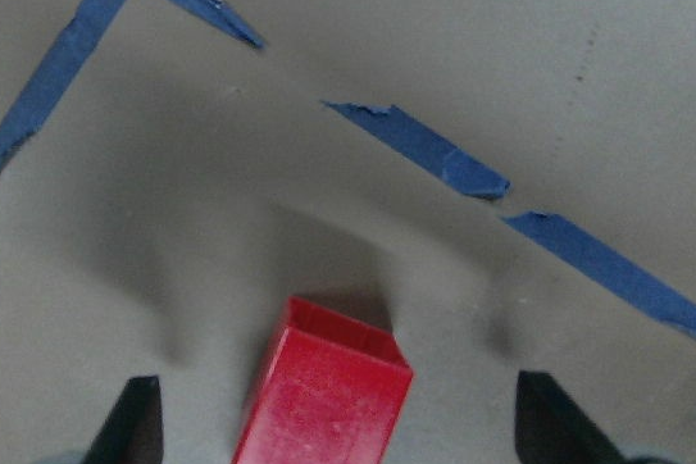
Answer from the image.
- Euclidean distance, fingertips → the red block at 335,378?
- The fingertips are 3.1 centimetres from the red block at 335,378.
